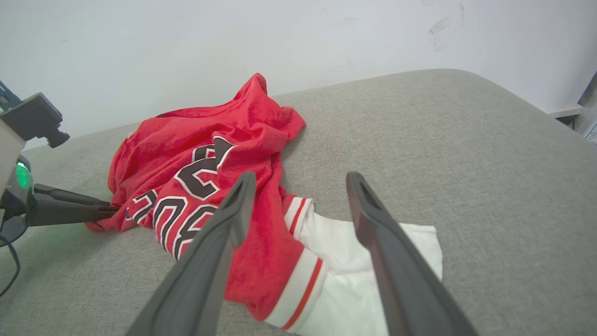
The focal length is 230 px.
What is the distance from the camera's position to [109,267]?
7.60 inches

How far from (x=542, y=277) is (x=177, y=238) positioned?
0.821 ft

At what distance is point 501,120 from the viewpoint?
0.26 metres

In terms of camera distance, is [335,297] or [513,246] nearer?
[335,297]

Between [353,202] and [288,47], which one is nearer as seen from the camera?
[353,202]

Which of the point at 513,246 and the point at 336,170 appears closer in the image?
the point at 513,246

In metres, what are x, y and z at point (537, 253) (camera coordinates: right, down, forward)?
(0.171, 0.063, 0.151)

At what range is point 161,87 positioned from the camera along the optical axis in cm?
57.7

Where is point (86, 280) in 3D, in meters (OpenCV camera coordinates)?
(-0.183, 0.101, 0.188)

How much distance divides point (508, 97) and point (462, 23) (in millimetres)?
325

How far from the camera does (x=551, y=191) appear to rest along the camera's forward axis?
0.599 ft

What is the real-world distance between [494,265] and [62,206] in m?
0.35

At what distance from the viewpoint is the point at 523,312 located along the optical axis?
0.13 meters

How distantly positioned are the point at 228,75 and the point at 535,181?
589 millimetres

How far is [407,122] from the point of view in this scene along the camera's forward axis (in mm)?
280

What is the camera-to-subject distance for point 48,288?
18.8 centimetres

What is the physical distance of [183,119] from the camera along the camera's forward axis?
0.29 m

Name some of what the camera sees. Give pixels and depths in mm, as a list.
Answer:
- pale wall (186,46): 521 mm
